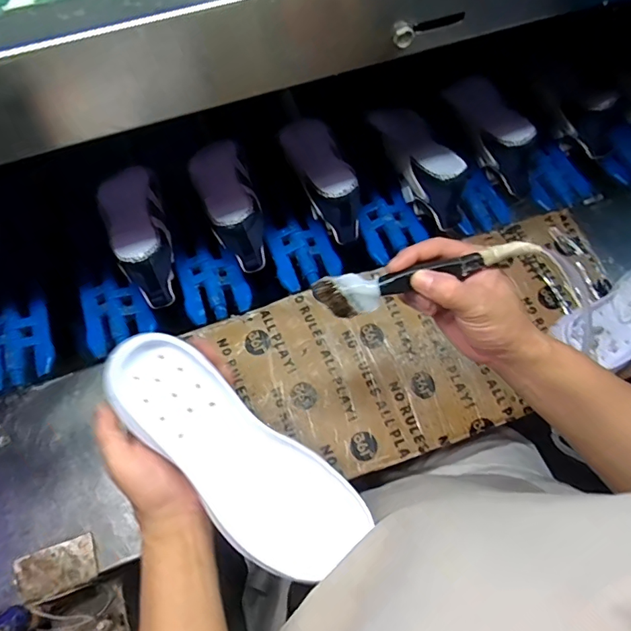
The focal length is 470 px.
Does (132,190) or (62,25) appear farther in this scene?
(132,190)

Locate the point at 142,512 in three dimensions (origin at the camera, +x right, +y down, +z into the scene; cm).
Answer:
(-14.6, 16.7, 39.5)

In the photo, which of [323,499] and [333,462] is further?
[333,462]

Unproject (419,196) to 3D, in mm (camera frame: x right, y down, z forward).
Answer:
(150, -173, 674)

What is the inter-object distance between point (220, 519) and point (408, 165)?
0.524 m

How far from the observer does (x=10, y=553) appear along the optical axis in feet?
1.700

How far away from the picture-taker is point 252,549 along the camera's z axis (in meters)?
0.386

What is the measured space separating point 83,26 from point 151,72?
0.277 metres

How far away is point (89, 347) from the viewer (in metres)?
0.637

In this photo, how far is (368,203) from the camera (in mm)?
721

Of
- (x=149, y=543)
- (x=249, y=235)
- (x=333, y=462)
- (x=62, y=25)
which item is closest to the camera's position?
(x=62, y=25)

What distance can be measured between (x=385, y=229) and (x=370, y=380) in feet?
0.829

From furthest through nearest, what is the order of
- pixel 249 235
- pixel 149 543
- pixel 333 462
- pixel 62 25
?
pixel 249 235 > pixel 333 462 > pixel 149 543 > pixel 62 25

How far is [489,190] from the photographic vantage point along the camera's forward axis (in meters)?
0.754

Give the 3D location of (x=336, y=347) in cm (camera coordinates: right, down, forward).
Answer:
(2.6, 4.1, 59.9)

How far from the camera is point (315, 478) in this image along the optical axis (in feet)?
1.367

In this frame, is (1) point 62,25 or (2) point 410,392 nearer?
(1) point 62,25

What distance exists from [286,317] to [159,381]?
22.3 cm

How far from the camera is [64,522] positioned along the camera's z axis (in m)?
0.527

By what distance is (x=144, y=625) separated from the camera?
1.209ft

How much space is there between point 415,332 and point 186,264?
346 millimetres

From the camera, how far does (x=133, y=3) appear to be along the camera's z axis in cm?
28.8

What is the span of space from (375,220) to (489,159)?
194 mm
